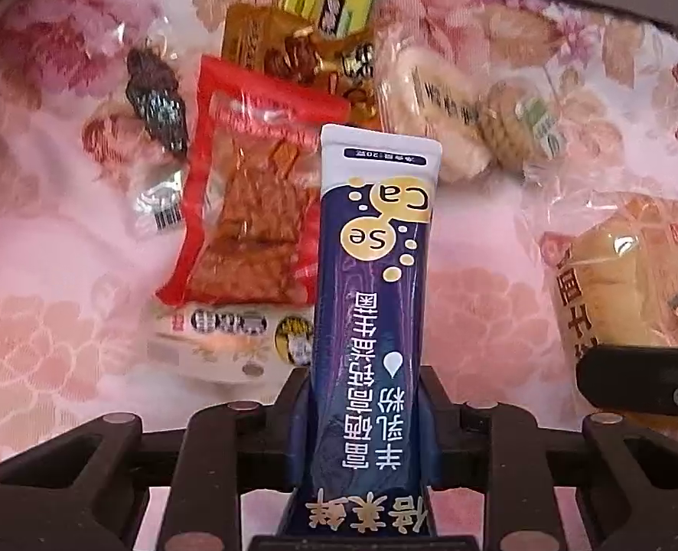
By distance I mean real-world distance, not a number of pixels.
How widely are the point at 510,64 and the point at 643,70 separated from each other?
106 mm

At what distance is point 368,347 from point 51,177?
212 mm

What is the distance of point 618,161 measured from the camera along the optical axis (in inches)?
12.70

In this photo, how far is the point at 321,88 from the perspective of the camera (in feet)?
0.933

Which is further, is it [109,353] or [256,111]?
[256,111]

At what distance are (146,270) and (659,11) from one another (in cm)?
37.2

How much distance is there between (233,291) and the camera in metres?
0.205

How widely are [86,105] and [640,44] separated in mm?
358

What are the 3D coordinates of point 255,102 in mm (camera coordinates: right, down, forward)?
(-40, -81, 260)

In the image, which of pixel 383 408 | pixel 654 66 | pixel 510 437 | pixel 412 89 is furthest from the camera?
pixel 654 66

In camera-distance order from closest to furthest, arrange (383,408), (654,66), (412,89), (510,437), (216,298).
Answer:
(510,437), (383,408), (216,298), (412,89), (654,66)

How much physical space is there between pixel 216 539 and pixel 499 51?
331mm

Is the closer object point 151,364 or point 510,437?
point 510,437

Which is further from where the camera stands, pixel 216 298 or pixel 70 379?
pixel 216 298

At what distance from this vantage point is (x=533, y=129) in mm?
281

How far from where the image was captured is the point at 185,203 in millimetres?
219

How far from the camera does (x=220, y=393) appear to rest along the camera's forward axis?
0.189 metres

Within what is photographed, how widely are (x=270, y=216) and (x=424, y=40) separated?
0.165 metres

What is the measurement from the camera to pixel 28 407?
0.166 meters

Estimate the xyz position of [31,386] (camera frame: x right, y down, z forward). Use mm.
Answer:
(-104, 39, 171)

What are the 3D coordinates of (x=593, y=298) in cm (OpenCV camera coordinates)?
(7.5, 0.8, 15.7)

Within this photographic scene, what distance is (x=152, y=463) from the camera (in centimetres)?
9.1

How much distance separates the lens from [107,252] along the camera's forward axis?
0.745ft
